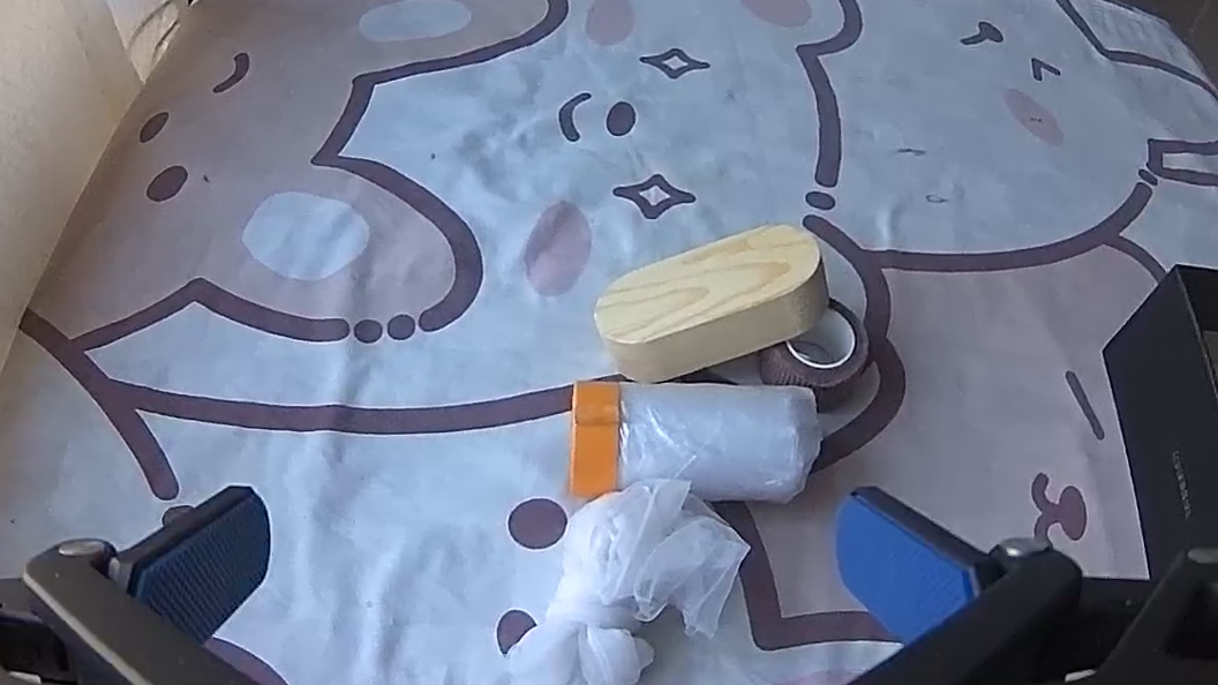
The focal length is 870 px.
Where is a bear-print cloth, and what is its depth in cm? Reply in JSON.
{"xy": [333, 262], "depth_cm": 37.8}
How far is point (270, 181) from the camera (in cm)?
40.7
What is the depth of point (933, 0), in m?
0.500
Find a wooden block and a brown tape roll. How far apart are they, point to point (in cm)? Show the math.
Wooden block: pixel (724, 299), depth ≈ 31.8 cm
Brown tape roll: pixel (827, 361), depth ≈ 32.3 cm
Offset across the image ≈ 4.9 cm
Depth offset = 32.3 − 31.8 = 0.5 cm
Total distance = √(offset across the image² + depth offset²) = √(4.9² + 0.5²) = 4.9 cm
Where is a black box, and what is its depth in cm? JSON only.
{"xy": [1204, 371], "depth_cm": 27.0}
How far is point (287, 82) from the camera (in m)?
0.451
